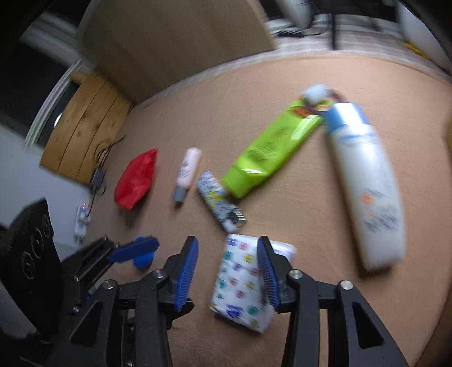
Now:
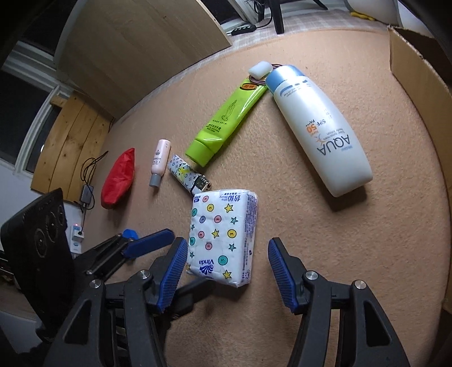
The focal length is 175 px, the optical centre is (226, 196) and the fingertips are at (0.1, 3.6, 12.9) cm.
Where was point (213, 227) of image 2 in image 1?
[248, 278]
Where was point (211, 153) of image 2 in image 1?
[251, 185]
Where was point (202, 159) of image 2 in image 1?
[240, 189]
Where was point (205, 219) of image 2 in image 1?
[240, 268]
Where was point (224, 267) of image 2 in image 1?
[253, 317]
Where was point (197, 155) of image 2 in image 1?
[236, 184]
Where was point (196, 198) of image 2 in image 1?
[232, 241]
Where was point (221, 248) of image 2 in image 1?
[253, 299]
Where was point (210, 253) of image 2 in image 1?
[240, 301]
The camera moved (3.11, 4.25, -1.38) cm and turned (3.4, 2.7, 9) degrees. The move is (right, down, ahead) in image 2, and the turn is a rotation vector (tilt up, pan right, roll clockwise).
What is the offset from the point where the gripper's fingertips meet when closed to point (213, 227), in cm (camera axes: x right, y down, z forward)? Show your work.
Match in image 1: (248, 278)
Lens distortion: too large to triangulate
Depth ~ 12.9 cm
Right of the camera = (x - centre x) * depth / focal length = (213 - 226) * 12.9 / 175 = -1.0 cm
Down from the camera = (y - centre y) * depth / focal length = (227 - 196) * 12.9 / 175 = 2.3 cm
Offset = (right, down, depth) - fingertips = (-1.0, 2.3, 12.9) - (0.1, 3.6, 12.9) = (-1.1, -1.3, 0.0) cm
Between the fingers? maybe
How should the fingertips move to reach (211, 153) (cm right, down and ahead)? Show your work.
Match in image 1: (251, 185)
Lens distortion: small
With the camera's turn undone = (251, 185) rotated by (-3.4, -2.7, -9) degrees = (241, 192)
Shift in y = 192 - 153 = 39 px
Pixels from centre = 192 - 196 = -4 px
Depth = (focal length * move down - pixels from centre * move ahead) / shift = (175 * 4.25 - (-4) * (-1.38)) / 39 = (743.75 - 5.52) / 39 = 738.23 / 39 = 18.9 cm
Right of the camera ~ -1.7 cm
Down from the camera ~ -4.8 cm
Offset = (right, down, depth) - fingertips = (-1.7, -4.8, 18.9) - (0.1, 3.6, 12.9) = (-1.8, -8.4, 6.0) cm
Between the fingers? no
